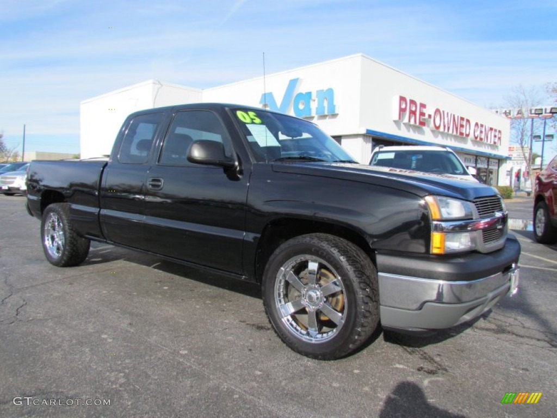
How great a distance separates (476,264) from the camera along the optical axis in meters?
2.50

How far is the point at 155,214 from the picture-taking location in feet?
12.6

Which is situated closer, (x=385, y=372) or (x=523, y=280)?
(x=385, y=372)

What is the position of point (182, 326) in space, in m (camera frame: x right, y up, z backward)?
(-0.78, -0.96, -3.40)

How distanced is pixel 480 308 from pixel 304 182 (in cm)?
138

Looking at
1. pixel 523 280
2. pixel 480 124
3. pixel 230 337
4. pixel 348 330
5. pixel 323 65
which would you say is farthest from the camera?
pixel 480 124

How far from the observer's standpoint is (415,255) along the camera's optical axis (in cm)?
246

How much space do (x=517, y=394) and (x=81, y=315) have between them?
332 cm

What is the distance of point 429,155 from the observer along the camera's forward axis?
26.7 ft

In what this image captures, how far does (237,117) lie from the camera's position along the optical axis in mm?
3547

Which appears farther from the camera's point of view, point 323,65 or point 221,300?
point 323,65

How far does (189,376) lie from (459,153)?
1062 inches

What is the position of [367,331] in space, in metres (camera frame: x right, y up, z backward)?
(0.56, -0.77, -2.62)

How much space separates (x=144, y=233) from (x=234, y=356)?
1.65m

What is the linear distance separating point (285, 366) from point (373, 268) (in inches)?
34.2

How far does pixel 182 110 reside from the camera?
400 centimetres

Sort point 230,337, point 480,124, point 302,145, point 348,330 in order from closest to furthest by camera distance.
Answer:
point 348,330 < point 230,337 < point 302,145 < point 480,124

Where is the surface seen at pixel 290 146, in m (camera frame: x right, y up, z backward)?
(0.10, 0.55, -3.63)

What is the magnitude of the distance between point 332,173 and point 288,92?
16920mm

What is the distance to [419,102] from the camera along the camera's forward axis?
20875mm

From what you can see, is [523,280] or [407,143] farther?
[407,143]

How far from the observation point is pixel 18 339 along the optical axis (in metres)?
3.10

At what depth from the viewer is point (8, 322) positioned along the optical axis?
3.43 metres
